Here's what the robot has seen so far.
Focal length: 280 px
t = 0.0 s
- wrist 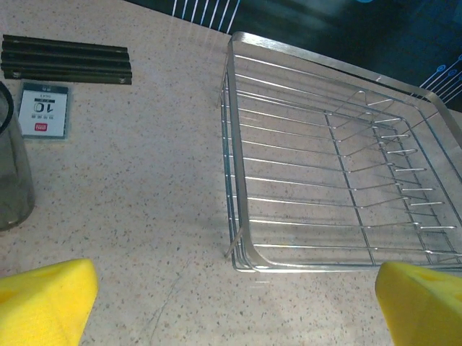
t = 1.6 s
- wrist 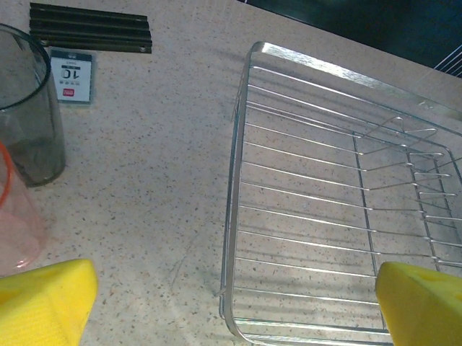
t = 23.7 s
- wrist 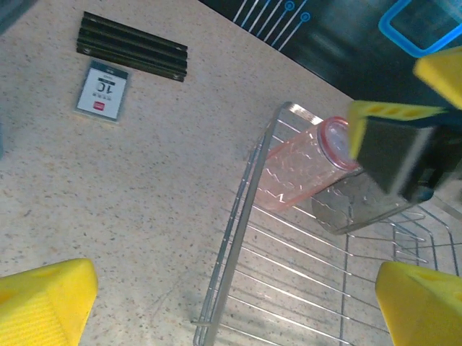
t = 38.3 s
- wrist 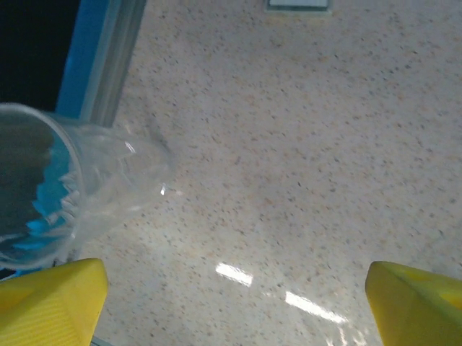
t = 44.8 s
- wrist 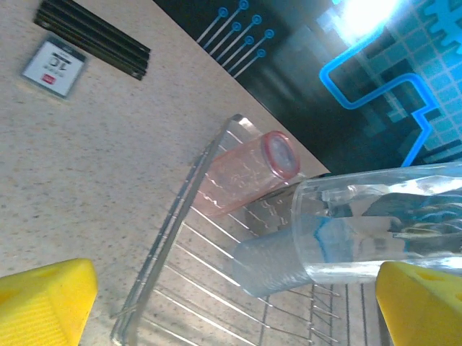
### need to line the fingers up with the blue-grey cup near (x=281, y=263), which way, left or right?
right

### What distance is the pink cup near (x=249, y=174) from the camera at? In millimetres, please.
329 millimetres

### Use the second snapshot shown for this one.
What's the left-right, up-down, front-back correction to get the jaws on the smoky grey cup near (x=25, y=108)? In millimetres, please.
left 140 millimetres, then up 27 millimetres, then forward 115 millimetres

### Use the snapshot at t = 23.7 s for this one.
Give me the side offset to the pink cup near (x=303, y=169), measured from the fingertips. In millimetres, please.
right 74 millimetres

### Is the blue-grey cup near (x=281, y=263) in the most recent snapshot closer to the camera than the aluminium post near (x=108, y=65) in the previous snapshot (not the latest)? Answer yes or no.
no

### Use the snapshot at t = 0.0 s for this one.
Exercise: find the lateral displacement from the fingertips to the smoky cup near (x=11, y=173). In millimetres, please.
left 163 millimetres

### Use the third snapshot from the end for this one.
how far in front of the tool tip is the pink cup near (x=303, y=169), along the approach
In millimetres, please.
210 millimetres

